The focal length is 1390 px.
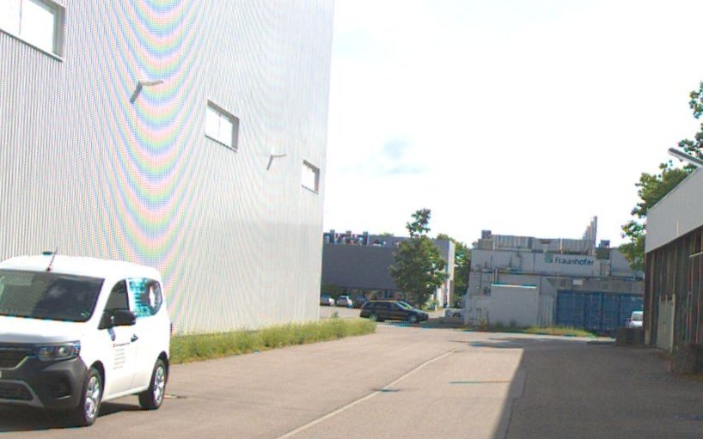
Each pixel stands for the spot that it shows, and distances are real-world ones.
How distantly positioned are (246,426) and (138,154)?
17724 millimetres

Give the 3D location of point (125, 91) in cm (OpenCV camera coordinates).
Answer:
(-513, -278, 3291)

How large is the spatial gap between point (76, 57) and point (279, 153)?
22082 millimetres

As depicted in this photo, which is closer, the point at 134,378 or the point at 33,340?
the point at 33,340

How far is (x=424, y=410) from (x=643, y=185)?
52182mm

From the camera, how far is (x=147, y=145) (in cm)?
3468

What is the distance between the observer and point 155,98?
35.3 metres

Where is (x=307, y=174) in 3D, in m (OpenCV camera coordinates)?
(-1.79, -1.77, 58.49)

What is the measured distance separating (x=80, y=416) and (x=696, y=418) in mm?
8678

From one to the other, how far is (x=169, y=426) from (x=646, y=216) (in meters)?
45.6

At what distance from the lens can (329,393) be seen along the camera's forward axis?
24.1 m

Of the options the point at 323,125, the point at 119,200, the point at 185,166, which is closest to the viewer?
the point at 119,200

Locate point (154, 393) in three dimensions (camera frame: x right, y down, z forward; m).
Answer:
(-2.51, 2.14, 18.19)

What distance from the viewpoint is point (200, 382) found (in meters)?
24.2

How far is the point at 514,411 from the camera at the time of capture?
20110mm

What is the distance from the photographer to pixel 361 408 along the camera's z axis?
67.9ft

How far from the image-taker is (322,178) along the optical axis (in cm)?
6135

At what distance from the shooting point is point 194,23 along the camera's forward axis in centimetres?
3876

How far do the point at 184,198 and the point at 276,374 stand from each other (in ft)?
37.7

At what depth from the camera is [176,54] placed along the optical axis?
121ft

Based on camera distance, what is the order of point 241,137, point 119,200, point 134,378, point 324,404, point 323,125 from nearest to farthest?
point 134,378 → point 324,404 → point 119,200 → point 241,137 → point 323,125

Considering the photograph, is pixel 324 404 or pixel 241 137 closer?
pixel 324 404

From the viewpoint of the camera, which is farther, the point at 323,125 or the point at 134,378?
the point at 323,125
